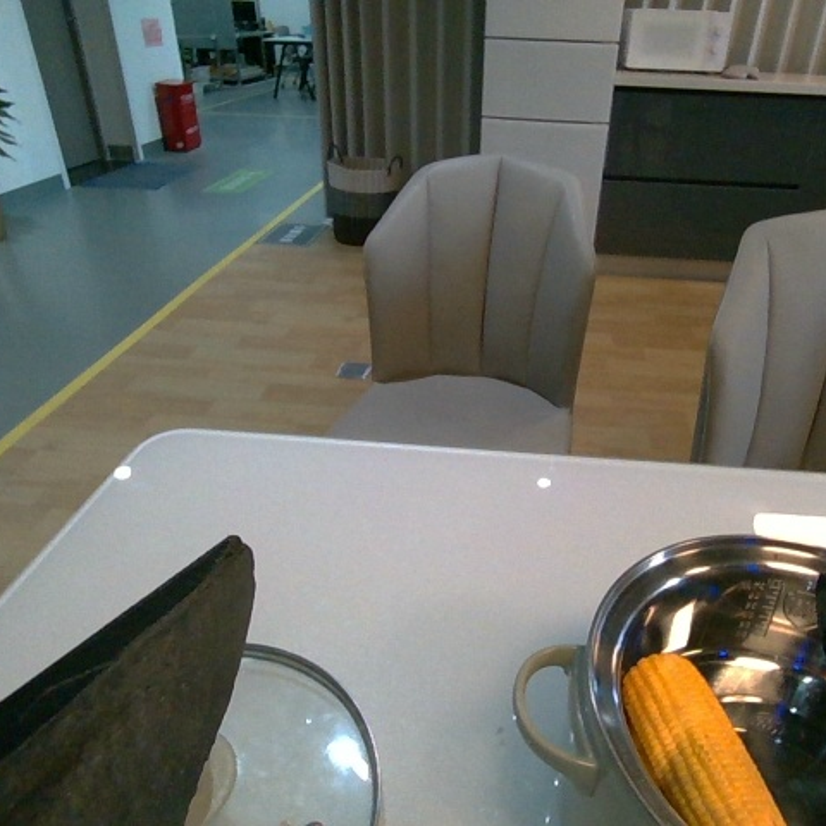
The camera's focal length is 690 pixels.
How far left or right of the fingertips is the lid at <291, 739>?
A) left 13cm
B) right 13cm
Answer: A)
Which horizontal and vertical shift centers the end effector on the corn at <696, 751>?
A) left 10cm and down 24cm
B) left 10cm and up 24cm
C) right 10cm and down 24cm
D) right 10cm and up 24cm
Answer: C)
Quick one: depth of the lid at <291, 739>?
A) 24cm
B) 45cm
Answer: B)
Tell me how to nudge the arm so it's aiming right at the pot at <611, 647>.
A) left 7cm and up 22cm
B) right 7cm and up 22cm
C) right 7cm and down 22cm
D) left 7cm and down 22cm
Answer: C)
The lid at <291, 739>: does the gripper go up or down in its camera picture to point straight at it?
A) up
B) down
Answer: B)
